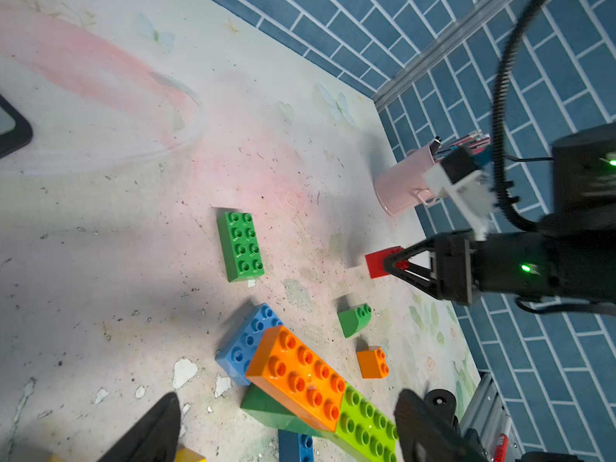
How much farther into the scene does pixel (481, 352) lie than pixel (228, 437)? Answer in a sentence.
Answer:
It's 455 millimeters farther away.
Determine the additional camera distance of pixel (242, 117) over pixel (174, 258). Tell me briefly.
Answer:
130 millimeters behind.
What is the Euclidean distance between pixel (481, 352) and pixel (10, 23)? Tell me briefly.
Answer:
Looks like 910 millimeters.
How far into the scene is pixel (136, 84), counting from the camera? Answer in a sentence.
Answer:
That's 257 millimeters.
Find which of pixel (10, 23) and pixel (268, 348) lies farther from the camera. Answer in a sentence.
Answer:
That would be pixel (10, 23).
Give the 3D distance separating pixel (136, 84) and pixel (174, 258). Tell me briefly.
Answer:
Around 175 millimeters.
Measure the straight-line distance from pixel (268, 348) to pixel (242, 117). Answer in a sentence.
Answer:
I'd say 295 millimeters.
